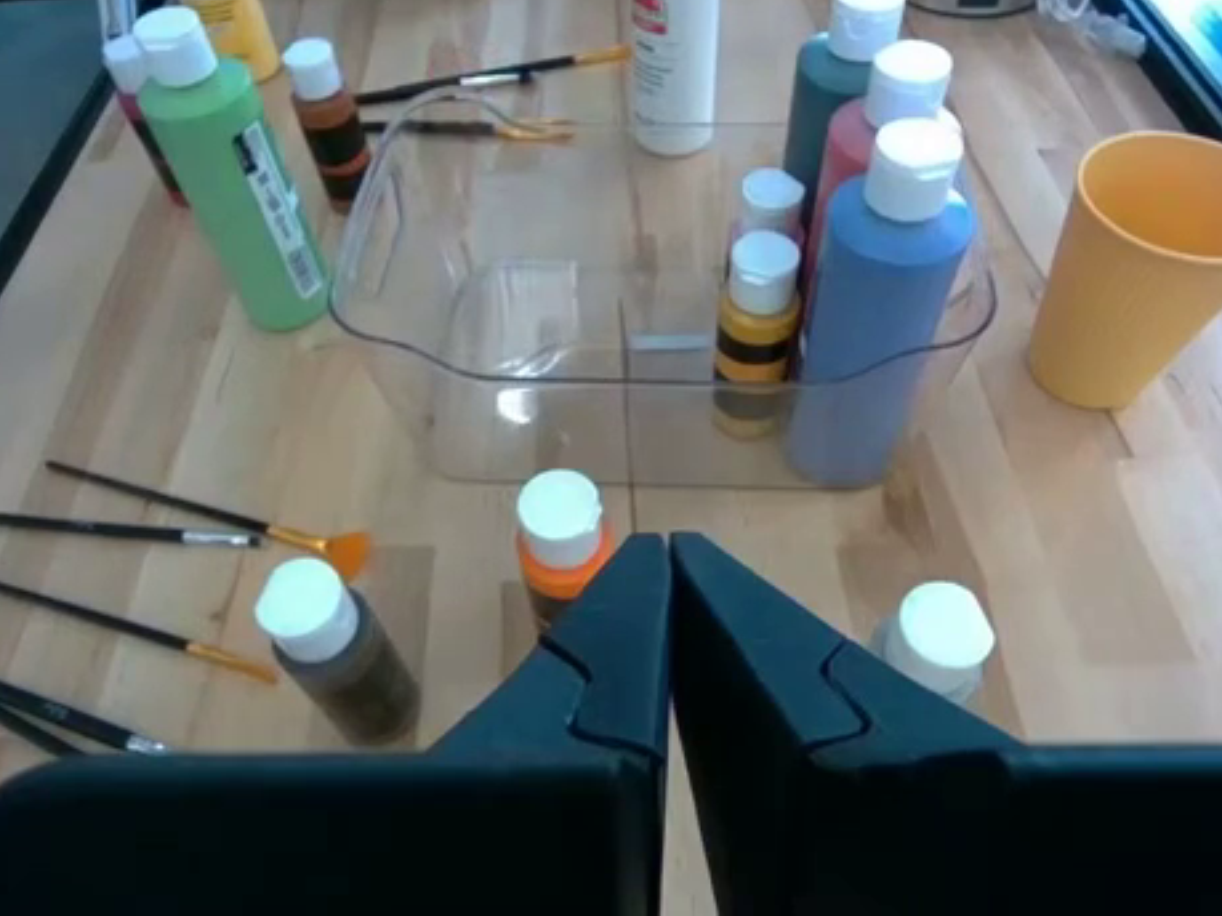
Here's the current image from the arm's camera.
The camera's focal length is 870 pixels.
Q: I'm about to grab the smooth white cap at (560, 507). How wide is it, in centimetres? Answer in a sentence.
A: The smooth white cap at (560, 507) is approximately 2.7 centimetres in width.
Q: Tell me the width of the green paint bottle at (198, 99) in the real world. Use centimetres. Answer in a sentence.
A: The span of the green paint bottle at (198, 99) from edge to edge is 4.8 centimetres.
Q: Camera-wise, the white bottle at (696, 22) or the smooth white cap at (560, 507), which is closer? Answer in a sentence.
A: In the depth comparison of the white bottle at (696, 22) and the smooth white cap at (560, 507), the closer one is the smooth white cap.
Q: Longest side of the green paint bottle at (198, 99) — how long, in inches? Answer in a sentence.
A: In the real world, the longest dimension of the green paint bottle at (198, 99) is about 6.3 inches.
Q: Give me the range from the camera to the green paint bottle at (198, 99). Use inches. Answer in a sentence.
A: Seen from the camera, the green paint bottle at (198, 99) lies at a depth of 14.4 inches.
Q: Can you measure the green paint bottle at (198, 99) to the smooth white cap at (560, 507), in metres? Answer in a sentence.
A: The distance of the green paint bottle at (198, 99) from the smooth white cap at (560, 507) is about 0.246 metres.
